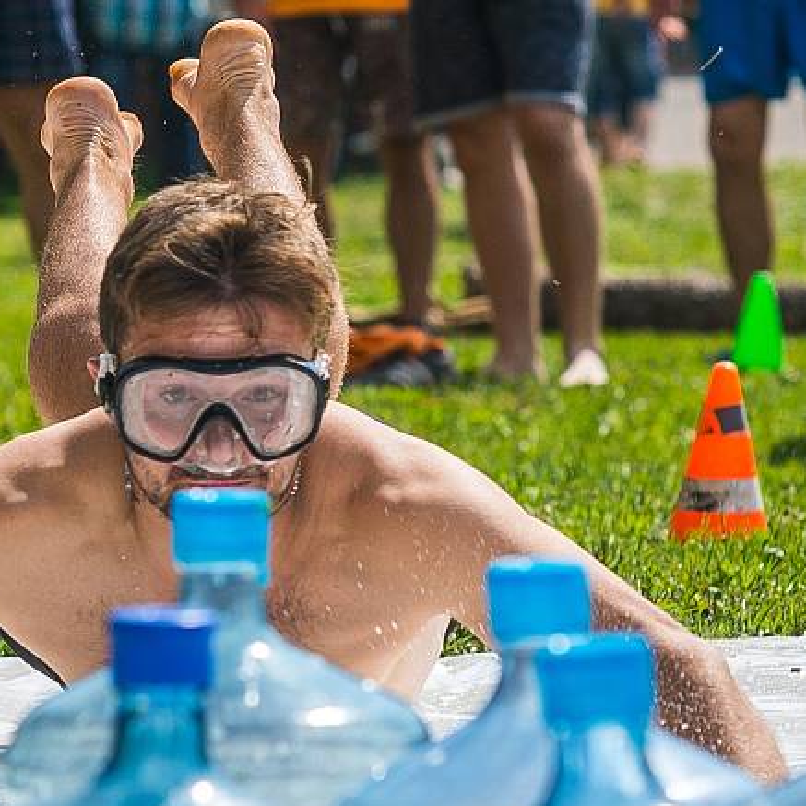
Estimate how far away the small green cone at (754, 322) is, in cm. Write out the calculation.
Edges: (758, 271), (757, 371)
Actual span: about 35.4 cm
Span in pixels = sqrt((758 - 757)^2 + (371 - 271)^2) = 100 px
Focal length: about 4490 px
Distance = focal length * actual span / span in pixels = 4490 * 35.4 / 100 = 1589.5 cm
